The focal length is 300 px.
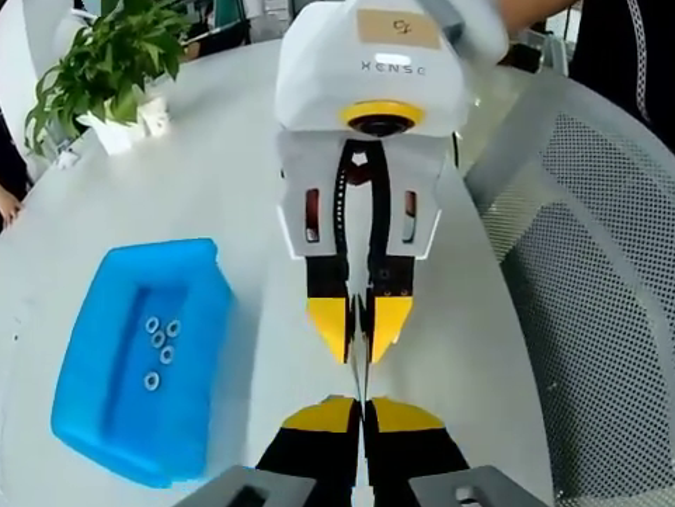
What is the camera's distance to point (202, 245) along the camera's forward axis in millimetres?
194

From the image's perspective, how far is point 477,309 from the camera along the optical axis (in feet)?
0.657

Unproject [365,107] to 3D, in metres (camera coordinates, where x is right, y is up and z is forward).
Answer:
(0.008, 0.043, 0.080)

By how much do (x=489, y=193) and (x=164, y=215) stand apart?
0.372 metres

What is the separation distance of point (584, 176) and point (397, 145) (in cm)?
18.0

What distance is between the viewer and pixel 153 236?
288mm

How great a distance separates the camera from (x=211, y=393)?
0.173 meters

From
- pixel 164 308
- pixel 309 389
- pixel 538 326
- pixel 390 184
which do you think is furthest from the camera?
pixel 164 308

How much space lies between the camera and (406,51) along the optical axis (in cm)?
6.8

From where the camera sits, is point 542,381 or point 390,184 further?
point 542,381

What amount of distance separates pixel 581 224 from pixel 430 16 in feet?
0.680

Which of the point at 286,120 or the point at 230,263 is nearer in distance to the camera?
the point at 286,120

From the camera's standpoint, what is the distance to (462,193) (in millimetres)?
289

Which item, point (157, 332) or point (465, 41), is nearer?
point (465, 41)

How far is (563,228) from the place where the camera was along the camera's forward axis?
19.7 cm

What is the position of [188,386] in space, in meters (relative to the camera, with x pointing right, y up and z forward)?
(-0.091, -0.078, 0.148)

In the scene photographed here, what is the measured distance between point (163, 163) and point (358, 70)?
448 mm

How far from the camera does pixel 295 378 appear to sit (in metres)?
0.181

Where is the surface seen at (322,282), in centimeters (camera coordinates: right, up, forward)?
(-0.8, -1.5, 15.1)

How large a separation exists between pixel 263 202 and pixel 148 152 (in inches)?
13.50

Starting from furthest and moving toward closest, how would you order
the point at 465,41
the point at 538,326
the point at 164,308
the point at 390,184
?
the point at 164,308, the point at 538,326, the point at 390,184, the point at 465,41

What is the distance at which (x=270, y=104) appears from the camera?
50.5cm

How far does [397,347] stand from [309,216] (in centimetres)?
10.7
